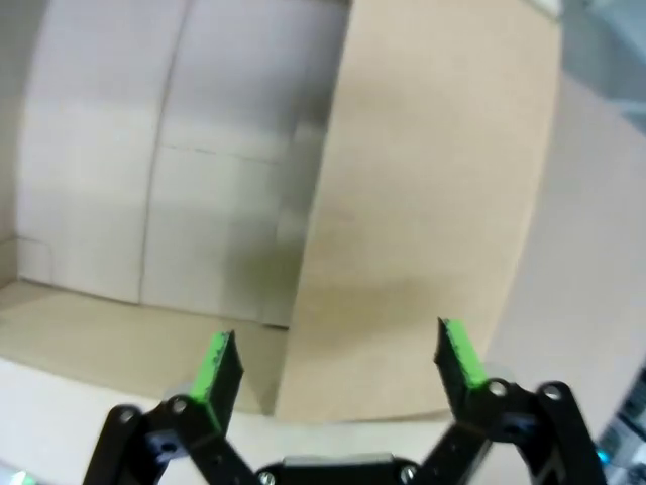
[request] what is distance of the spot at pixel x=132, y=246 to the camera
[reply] 24.8 centimetres.
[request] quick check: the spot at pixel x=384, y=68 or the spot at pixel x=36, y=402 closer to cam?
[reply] The spot at pixel x=384, y=68.
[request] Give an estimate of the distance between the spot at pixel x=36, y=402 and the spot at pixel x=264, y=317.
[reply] 18.1 centimetres.
